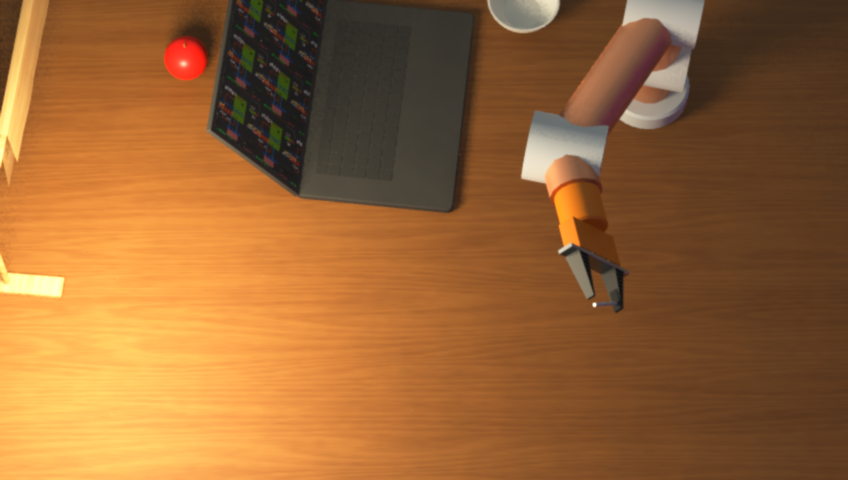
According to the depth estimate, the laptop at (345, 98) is 3.29 meters from the camera.
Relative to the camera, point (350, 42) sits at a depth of 3.33 meters.
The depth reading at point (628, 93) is 2.97 meters.
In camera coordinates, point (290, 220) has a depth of 3.21 meters.
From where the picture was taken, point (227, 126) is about 3.10 meters away.
